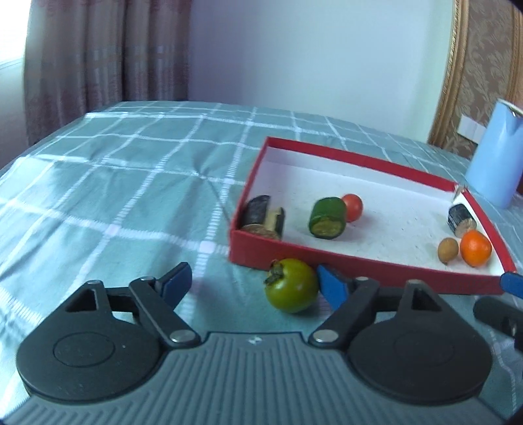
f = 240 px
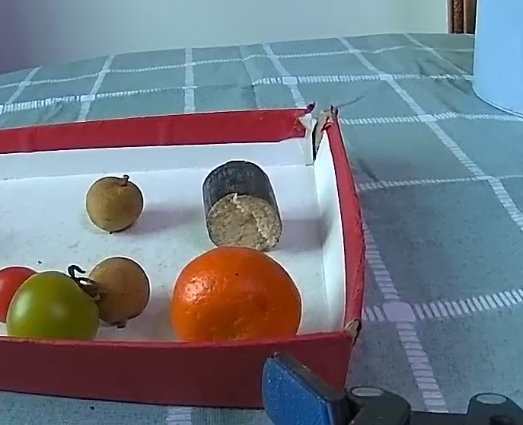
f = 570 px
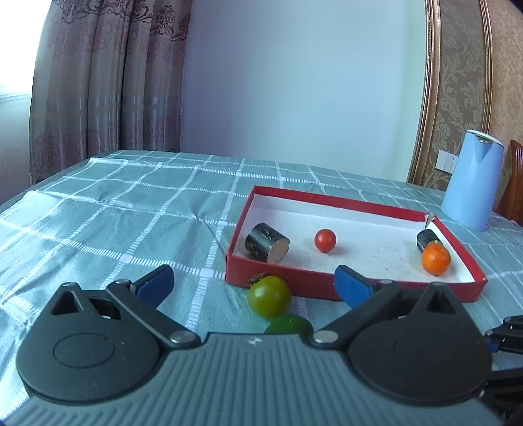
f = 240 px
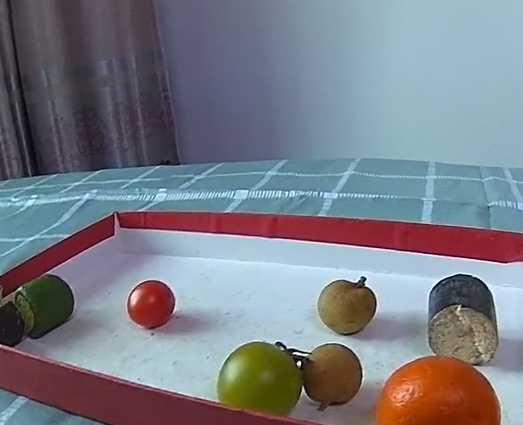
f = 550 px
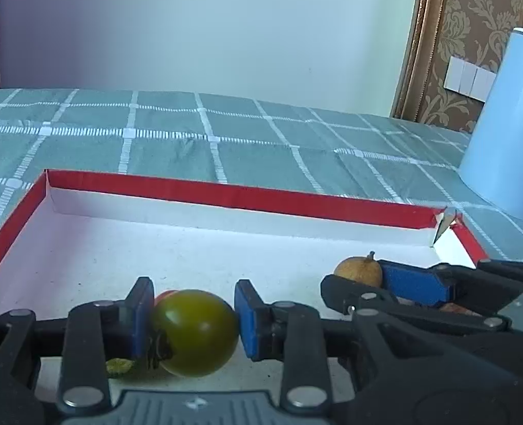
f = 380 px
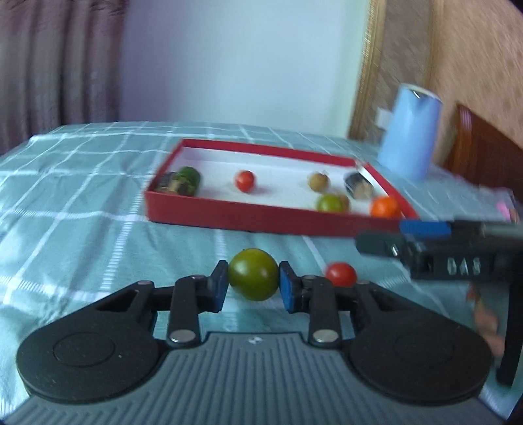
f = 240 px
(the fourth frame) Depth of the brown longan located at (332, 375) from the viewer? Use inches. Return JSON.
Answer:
{"estimate_in": 8.6}
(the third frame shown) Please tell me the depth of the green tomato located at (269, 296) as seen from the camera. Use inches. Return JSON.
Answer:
{"estimate_in": 6.8}
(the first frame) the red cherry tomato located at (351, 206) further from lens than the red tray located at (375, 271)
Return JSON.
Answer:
{"estimate": true}
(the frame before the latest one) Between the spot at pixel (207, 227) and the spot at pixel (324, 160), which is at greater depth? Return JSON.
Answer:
{"estimate": "spot at pixel (324, 160)"}
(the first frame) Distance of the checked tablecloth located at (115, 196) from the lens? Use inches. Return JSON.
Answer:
{"estimate_in": 8.8}
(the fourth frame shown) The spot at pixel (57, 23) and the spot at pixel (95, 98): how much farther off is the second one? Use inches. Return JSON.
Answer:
{"estimate_in": 7.7}
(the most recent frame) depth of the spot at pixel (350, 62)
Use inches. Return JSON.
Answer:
{"estimate_in": 37.6}
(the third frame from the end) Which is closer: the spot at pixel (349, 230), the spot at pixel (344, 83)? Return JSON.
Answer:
{"estimate": "spot at pixel (349, 230)"}
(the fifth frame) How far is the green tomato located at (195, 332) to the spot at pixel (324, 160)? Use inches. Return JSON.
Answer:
{"estimate_in": 12.8}
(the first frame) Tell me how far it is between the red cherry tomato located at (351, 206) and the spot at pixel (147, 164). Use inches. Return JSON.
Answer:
{"estimate_in": 9.5}
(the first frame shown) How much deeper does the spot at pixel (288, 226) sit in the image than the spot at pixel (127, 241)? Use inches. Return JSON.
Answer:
{"estimate_in": 1.5}
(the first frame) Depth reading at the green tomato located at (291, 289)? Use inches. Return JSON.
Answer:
{"estimate_in": 5.2}
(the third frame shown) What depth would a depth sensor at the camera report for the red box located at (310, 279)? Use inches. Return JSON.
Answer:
{"estimate_in": 7.7}
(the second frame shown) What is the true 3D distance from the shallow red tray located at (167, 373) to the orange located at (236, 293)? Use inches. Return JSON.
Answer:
{"estimate_in": 1.3}
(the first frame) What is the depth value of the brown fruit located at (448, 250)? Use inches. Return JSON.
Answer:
{"estimate_in": 7.3}
